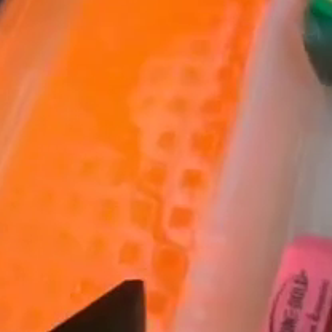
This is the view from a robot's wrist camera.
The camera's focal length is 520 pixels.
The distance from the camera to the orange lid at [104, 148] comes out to 22.9 centimeters.
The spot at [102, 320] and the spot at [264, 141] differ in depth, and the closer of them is the spot at [102, 320].
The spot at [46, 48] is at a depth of 28.1 centimeters.
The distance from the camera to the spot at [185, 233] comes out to 18.4 centimeters.
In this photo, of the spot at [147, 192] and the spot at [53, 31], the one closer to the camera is the spot at [147, 192].
